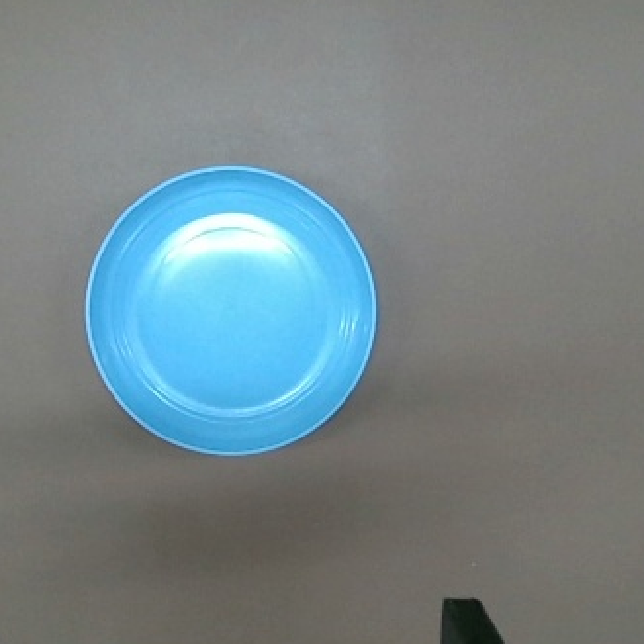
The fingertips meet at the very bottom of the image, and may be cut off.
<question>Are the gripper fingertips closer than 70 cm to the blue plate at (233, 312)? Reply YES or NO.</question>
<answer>YES</answer>
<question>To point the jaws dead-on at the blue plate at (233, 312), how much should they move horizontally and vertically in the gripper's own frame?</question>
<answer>left 1.5 cm / up 4.2 cm</answer>
